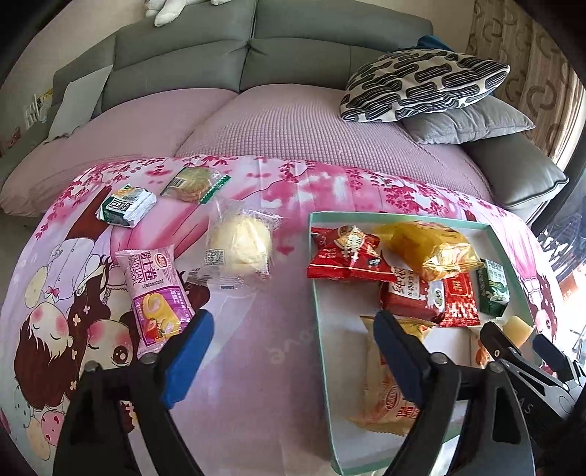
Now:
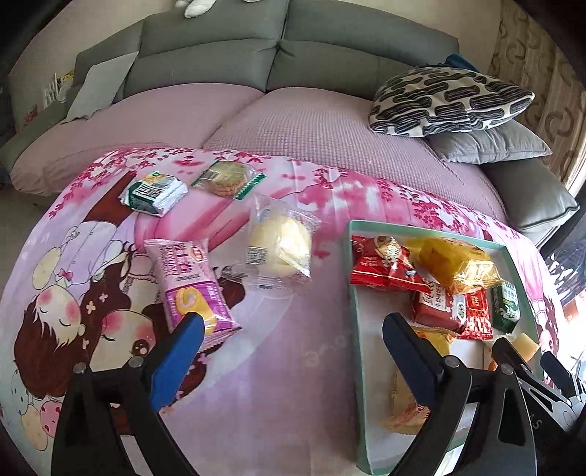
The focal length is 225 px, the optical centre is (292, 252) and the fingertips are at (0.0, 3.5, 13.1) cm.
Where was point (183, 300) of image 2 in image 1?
[149, 306]
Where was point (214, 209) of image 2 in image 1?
[182, 215]
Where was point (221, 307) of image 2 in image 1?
[184, 310]
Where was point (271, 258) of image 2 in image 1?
[228, 258]
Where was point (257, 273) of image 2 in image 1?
[219, 274]
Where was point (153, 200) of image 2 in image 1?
[124, 213]
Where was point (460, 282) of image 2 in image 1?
[431, 268]
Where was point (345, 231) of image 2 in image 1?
[307, 224]
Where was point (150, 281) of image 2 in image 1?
[126, 290]
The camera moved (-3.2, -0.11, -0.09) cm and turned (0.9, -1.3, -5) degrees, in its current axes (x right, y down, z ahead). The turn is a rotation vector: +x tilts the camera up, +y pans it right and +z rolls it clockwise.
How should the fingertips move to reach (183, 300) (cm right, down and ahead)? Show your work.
Match in image 1: (149, 306)
Lens distortion: too large to triangulate
Estimated depth ≈ 15.0 cm
Right of the camera ≈ -8.0 cm
Down from the camera ≈ 3.6 cm
Offset = (right, down, depth) − fingertips = (-8.0, 3.6, 15.0) − (0.0, 3.5, 13.1) = (-8.0, 0.1, 1.9) cm
Between the fingers? no
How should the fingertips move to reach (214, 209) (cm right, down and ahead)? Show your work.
Match in image 1: (182, 215)
Lens distortion: too large to triangulate
Estimated depth ≈ 25.0 cm
Right of the camera ≈ -9.1 cm
Down from the camera ≈ -5.0 cm
Offset = (right, down, depth) − fingertips = (-9.1, -5.0, 25.0) − (0.0, 3.5, 13.1) = (-9.1, -8.5, 11.9) cm
Between the fingers? no
